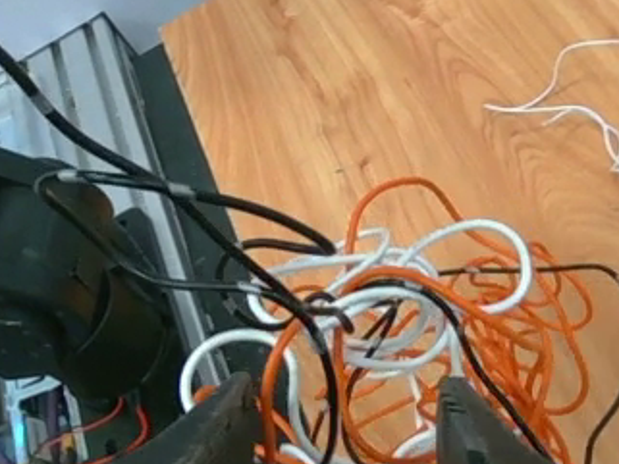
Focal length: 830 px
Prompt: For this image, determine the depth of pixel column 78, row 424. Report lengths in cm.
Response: 47.0 centimeters

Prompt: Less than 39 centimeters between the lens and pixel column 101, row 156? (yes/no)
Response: no

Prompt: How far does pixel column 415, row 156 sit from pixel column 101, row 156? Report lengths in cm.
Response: 20.6 centimeters

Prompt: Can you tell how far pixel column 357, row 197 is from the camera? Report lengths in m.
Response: 0.483 meters

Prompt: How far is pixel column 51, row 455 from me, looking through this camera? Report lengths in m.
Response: 0.474 meters

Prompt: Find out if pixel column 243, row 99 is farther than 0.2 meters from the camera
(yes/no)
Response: yes

